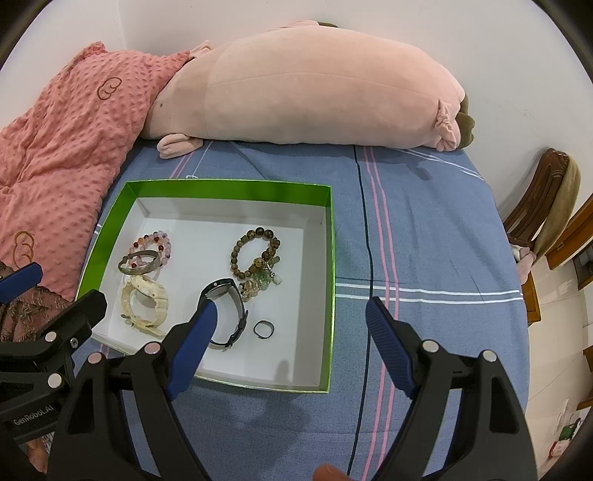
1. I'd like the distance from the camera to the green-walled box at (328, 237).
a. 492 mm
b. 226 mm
b. 226 mm
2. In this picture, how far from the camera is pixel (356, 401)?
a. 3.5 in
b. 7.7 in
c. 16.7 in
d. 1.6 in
b. 7.7 in
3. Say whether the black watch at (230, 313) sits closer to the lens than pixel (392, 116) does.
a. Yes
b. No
a. Yes
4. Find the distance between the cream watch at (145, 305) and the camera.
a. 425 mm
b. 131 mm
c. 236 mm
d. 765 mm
c. 236 mm
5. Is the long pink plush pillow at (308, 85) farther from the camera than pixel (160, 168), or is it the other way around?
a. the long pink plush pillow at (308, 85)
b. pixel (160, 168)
b. pixel (160, 168)
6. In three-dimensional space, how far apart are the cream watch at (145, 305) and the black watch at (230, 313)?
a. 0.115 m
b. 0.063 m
a. 0.115 m
